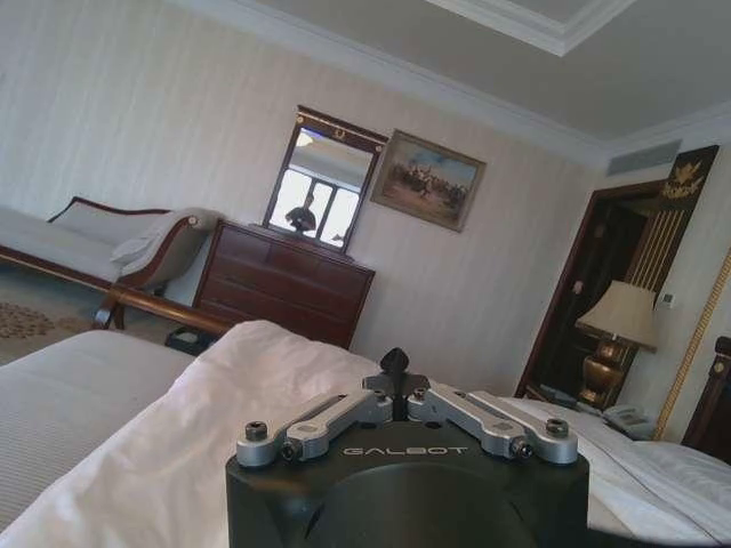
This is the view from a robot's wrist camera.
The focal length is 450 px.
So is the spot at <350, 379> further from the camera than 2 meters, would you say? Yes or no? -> no
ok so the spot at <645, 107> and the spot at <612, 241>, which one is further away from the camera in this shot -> the spot at <612, 241>
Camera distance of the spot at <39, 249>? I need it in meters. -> 2.77 meters
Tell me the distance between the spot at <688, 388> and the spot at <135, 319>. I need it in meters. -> 3.36 meters
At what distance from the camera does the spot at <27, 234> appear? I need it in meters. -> 2.83 meters
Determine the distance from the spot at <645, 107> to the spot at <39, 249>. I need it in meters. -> 4.02 meters
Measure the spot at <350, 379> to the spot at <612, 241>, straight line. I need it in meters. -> 3.07 meters
